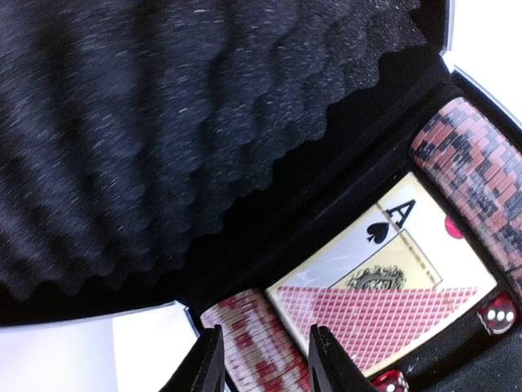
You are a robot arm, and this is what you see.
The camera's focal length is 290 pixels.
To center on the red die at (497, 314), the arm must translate right.
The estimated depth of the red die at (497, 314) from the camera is 8.8 cm.
